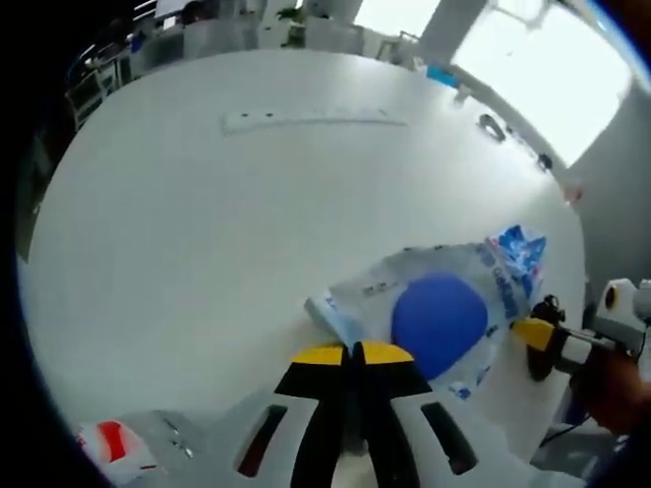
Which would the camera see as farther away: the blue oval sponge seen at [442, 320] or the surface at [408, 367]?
The blue oval sponge seen at [442, 320]
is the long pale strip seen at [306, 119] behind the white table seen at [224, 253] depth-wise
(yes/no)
Yes
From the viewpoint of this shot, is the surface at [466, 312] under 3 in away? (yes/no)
No
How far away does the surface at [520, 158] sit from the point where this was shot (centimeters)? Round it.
61 cm
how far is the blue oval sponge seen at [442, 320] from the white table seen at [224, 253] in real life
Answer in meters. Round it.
0.17 m
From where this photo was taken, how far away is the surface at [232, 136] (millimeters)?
198 mm
